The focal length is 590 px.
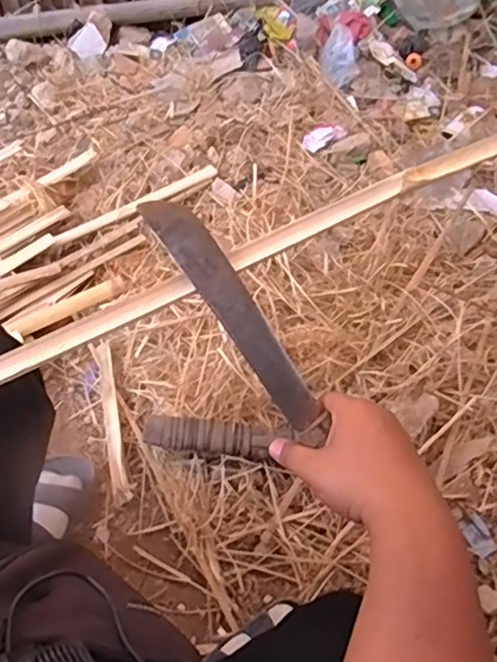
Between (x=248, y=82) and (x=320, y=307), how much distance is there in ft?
1.94

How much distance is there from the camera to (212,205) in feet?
3.47

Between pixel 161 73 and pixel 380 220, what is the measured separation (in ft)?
1.94

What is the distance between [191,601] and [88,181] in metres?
0.73

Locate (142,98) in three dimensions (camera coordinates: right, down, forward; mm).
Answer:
(-218, -480, 1197)

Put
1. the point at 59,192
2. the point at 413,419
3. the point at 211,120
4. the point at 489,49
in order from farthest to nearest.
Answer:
the point at 489,49, the point at 211,120, the point at 59,192, the point at 413,419

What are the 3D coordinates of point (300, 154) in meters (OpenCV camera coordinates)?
(0.101, -0.345, 1.140)

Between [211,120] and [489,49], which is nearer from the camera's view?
[211,120]

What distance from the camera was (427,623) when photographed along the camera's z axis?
335 millimetres

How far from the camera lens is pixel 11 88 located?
1.15m

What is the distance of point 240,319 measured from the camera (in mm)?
462

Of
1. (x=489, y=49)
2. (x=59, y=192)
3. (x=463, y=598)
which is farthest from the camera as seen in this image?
(x=489, y=49)

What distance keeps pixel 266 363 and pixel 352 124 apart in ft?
2.92

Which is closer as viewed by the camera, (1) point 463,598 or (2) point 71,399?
(1) point 463,598

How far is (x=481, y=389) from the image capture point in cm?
89.4

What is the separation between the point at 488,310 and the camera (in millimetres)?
961

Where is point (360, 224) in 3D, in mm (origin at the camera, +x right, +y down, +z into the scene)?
(204, -193, 1063)

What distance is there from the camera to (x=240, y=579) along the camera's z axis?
790 millimetres

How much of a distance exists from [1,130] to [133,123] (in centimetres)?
25.1

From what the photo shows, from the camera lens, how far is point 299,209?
106.1 centimetres

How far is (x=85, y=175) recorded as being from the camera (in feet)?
3.54

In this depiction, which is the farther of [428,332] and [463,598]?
[428,332]

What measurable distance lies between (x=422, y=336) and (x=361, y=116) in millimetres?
536
